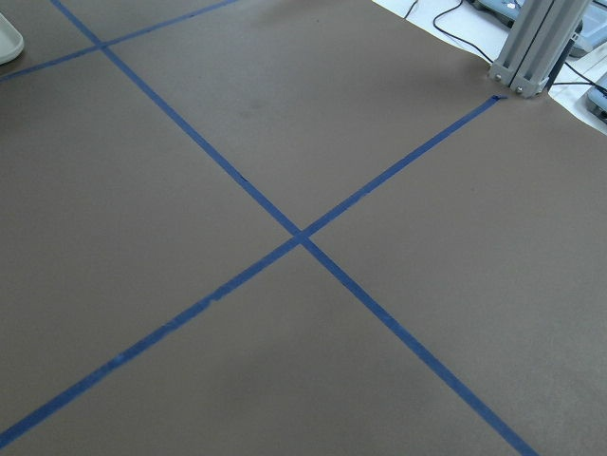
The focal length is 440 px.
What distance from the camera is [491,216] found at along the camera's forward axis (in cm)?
45.1

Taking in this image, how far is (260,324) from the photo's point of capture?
36.2 cm

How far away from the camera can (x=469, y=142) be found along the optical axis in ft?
1.691

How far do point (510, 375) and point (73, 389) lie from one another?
337 mm

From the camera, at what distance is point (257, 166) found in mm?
469

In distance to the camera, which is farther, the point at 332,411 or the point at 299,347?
the point at 299,347

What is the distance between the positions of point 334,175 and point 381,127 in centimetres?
10.0

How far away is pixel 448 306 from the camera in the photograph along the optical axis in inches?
15.15

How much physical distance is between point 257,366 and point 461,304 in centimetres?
18.5

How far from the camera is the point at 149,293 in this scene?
0.372 metres

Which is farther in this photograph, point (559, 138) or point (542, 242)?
point (559, 138)

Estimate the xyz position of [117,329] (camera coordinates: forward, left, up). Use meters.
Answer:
(0.351, 0.150, -0.082)

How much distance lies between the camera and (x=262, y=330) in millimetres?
360

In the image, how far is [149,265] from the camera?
0.388m

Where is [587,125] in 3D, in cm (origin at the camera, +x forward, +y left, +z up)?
(54.9, -35.6, 12.6)

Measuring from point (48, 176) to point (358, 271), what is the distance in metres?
0.323

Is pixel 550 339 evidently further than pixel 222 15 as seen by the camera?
No

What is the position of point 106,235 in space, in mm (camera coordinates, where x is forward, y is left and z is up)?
(404, 182, -8)

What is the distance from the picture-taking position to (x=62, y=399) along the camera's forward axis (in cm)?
31.7

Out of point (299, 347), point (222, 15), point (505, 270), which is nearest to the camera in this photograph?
point (299, 347)

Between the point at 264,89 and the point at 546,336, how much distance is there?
409mm

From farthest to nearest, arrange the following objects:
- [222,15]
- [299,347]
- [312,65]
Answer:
[222,15]
[312,65]
[299,347]

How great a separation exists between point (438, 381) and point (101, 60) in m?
0.541
